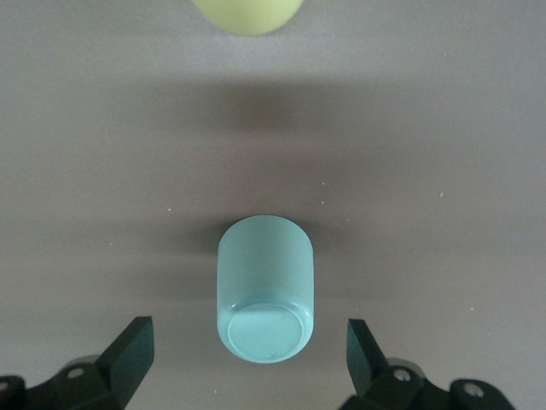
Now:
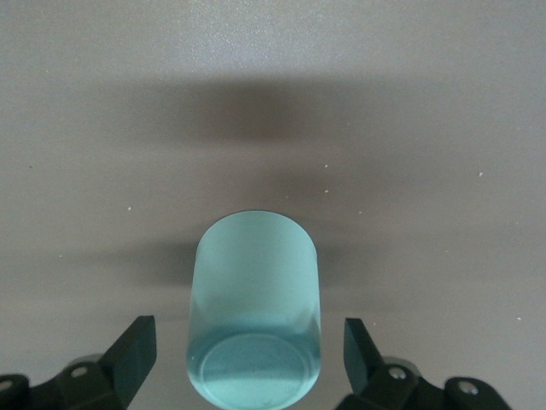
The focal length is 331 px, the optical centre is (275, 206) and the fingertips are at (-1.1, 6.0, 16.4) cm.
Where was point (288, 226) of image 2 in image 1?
[290, 228]
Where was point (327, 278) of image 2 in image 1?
[320, 265]
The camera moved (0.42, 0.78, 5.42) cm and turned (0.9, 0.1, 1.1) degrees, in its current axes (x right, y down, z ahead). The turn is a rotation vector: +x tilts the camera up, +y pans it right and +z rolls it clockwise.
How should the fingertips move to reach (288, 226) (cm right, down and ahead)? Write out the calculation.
Same point in image 1: (290, 228)
Lens distortion: small
Without the rotation = (290, 228) rotated by (-0.9, -0.1, -1.1) degrees = (290, 233)
Parallax in y = 233 − 226 = 7 px, too small to triangulate
Depth ≈ 19.3 cm
Right of the camera = (x − centre x) × depth ÷ focal length = (288 − 275) × 19.3 ÷ 331 = 0.8 cm
Down from the camera = (y − centre y) × depth ÷ focal length = (226 − 206) × 19.3 ÷ 331 = 1.2 cm
From the fingertips = (right, down, depth) − fingertips = (0.8, 1.2, 19.3) − (-1.1, 6.0, 16.4) = (1.9, -4.8, 2.9) cm
If I closed now, would that point be between the fingertips? no
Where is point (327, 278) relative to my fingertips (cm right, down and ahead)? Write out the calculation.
Same point in image 1: (320, 265)
Lens distortion: small
Without the rotation = (320, 265) rotated by (-0.9, -0.1, -1.1) degrees = (321, 269)
Parallax in y = 269 − 278 = -9 px, too small to triangulate
Depth ≈ 21.6 cm
Right of the camera = (x − centre x) × depth ÷ focal length = (327 − 275) × 21.6 ÷ 331 = 3.4 cm
Down from the camera = (y − centre y) × depth ÷ focal length = (278 − 206) × 21.6 ÷ 331 = 4.7 cm
From the fingertips = (right, down, depth) − fingertips = (3.4, 4.7, 21.6) − (-1.1, 6.0, 16.4) = (4.5, -1.3, 5.2) cm
If I closed now, would that point be between the fingertips? no
